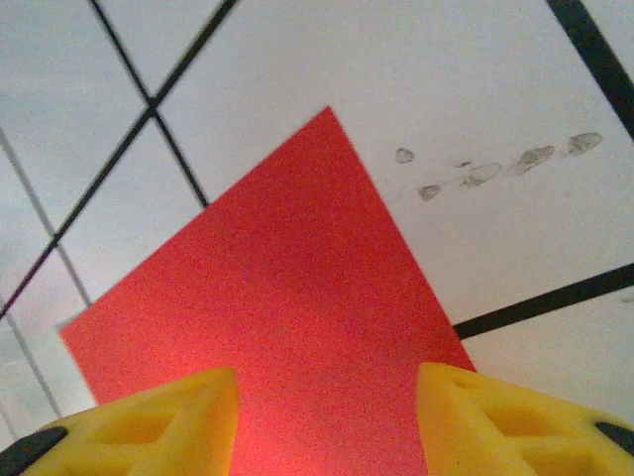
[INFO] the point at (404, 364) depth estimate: 0.100 m
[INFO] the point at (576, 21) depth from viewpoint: 0.066 m
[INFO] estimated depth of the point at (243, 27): 0.100 m
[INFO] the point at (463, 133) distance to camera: 0.080 m
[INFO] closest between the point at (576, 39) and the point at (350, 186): the point at (576, 39)
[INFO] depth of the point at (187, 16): 0.109 m
